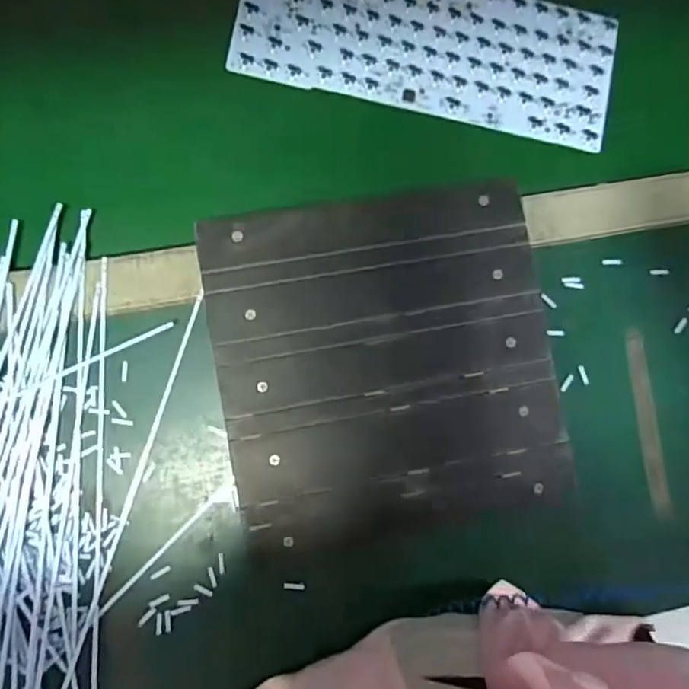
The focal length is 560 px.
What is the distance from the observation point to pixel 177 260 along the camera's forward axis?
41.7 centimetres

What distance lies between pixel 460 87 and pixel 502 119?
0.141ft

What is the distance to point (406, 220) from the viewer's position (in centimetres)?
43.2

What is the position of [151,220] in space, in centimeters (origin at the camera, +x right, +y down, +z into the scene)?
(-14.6, -9.5, 42.8)

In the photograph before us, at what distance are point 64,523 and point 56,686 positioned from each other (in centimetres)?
10.9

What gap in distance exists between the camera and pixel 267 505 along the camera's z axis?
0.40 m

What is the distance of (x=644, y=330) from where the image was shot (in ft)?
1.49

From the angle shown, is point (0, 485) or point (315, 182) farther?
point (315, 182)

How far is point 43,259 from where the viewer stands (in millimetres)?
408

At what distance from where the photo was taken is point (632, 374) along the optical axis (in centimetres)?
45.1

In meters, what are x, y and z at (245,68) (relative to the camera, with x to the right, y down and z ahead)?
(-0.078, -0.218, 0.440)

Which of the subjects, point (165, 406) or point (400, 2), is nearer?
point (165, 406)

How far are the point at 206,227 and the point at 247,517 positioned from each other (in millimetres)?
208

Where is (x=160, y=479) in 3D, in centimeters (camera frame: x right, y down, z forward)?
(-13.3, 9.7, 41.1)

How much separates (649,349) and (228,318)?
33.4cm

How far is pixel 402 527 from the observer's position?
424 millimetres

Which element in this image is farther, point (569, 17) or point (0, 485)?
point (569, 17)

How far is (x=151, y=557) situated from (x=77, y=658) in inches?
3.17

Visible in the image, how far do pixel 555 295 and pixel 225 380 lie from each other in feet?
0.87

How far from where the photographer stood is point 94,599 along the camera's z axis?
398 mm

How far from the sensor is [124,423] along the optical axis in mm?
409
